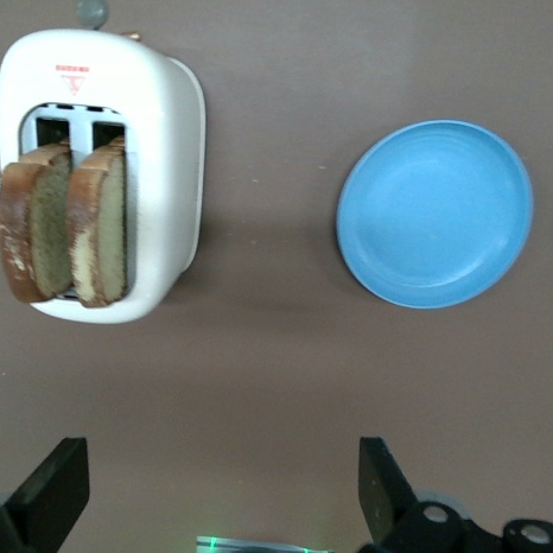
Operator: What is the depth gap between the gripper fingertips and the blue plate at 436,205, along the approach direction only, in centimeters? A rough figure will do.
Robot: 34 centimeters.
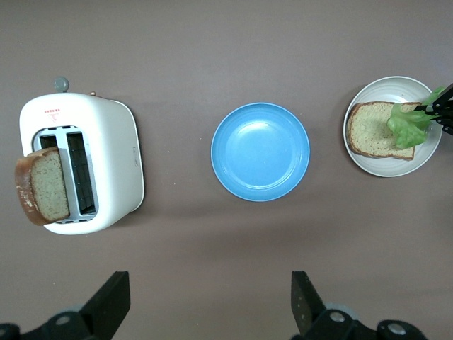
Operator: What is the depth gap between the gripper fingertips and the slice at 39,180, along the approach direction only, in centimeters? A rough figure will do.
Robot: 21 centimeters.
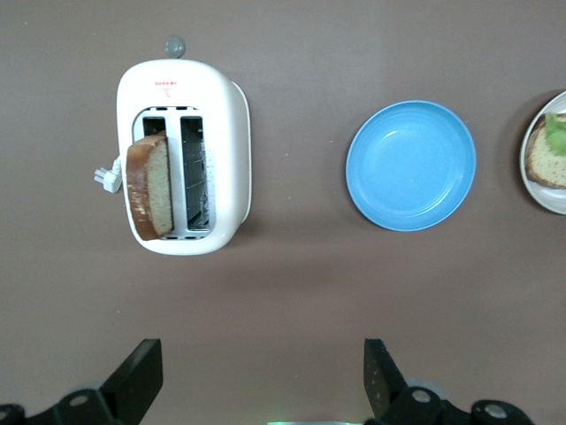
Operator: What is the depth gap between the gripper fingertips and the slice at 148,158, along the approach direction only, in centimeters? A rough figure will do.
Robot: 17 centimeters.
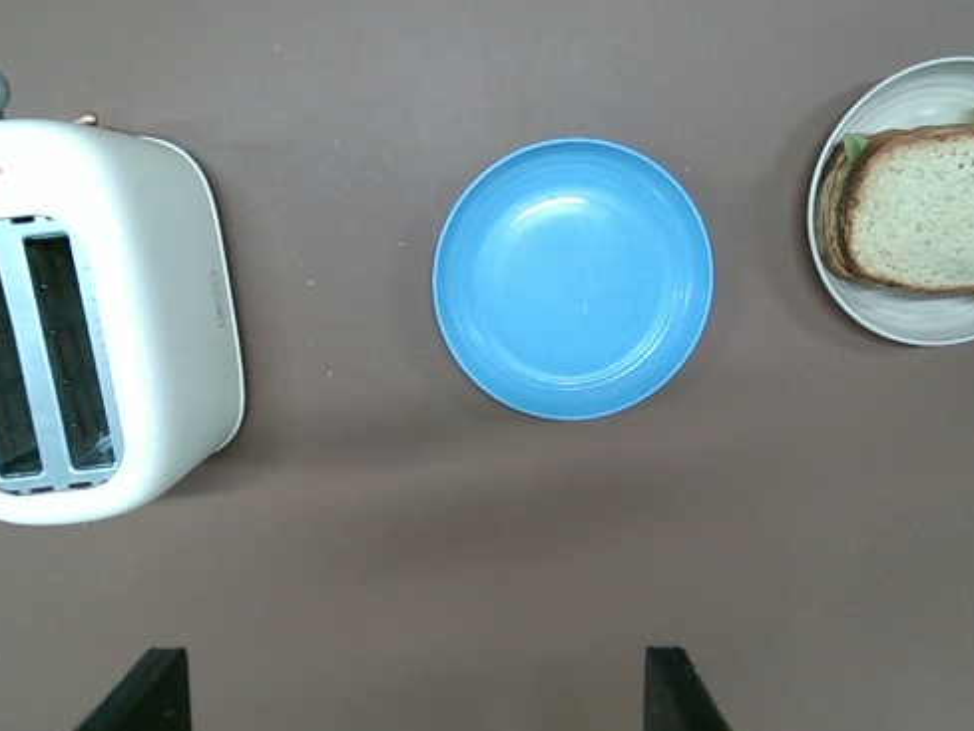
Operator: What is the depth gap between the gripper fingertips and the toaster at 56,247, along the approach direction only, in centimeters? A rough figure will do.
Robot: 27 centimeters.
